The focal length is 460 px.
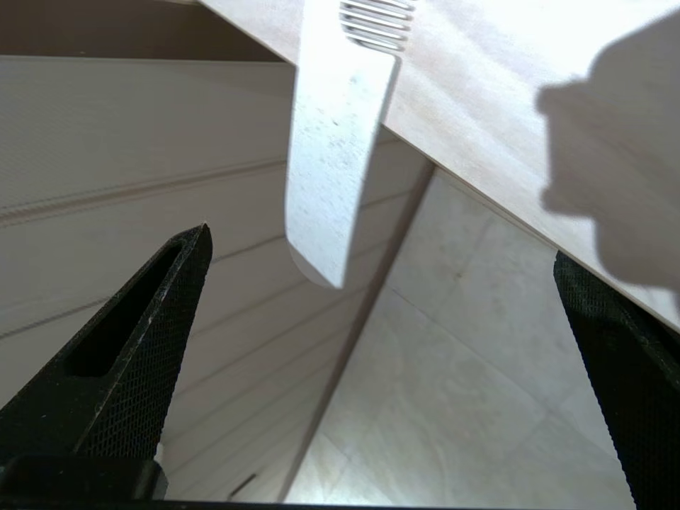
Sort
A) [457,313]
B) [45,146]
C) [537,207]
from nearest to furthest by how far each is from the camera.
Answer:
1. [537,207]
2. [45,146]
3. [457,313]

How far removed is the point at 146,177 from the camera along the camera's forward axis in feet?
1.492

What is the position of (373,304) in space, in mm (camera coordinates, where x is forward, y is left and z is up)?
(1123, -82, -120)

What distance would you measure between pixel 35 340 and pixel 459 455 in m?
0.948

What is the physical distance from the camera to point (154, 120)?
0.428 metres

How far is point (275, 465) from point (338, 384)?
0.316 m

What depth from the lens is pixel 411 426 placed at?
3.762ft

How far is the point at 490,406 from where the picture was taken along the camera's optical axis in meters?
1.002

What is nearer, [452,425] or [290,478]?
[452,425]

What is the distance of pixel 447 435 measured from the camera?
3.576ft

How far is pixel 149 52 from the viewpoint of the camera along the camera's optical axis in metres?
0.390

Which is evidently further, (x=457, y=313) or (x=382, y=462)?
(x=382, y=462)

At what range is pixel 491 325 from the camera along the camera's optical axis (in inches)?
37.25

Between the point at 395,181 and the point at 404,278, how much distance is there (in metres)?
0.259

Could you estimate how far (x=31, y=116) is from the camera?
34.4cm

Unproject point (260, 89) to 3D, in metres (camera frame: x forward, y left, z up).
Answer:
(0.506, 0.087, 0.180)

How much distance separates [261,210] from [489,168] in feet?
1.802

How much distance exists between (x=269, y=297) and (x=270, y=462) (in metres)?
0.736

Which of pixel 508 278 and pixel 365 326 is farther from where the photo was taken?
pixel 365 326

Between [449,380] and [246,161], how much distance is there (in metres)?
0.729

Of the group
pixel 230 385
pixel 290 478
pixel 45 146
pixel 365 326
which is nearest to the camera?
pixel 45 146

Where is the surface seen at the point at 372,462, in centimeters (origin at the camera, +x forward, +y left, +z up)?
(126.2, -8.9, -57.5)

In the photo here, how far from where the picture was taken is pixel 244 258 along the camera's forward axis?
0.663 meters
